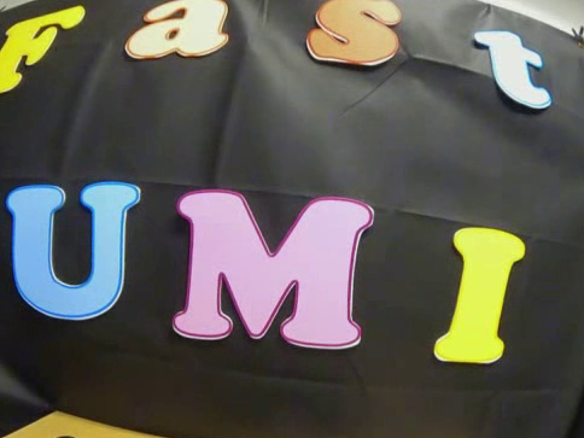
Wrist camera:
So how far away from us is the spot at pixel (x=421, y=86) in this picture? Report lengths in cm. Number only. 75.0
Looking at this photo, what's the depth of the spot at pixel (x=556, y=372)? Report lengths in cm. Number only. 64.1
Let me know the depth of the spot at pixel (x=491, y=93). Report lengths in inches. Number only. 29.4
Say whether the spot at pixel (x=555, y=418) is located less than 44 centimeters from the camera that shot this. No
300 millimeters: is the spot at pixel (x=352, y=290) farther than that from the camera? Yes
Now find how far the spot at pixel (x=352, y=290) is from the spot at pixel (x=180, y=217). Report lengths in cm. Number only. 34.9
